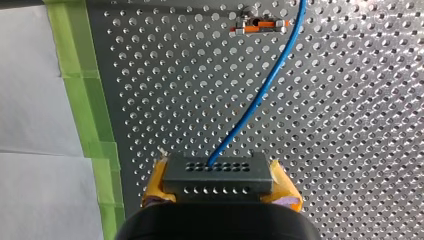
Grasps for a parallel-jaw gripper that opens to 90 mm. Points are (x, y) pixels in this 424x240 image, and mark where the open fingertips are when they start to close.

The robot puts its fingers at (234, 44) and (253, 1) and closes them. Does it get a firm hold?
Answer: Yes

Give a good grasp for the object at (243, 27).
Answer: [[255, 3], [255, 44]]

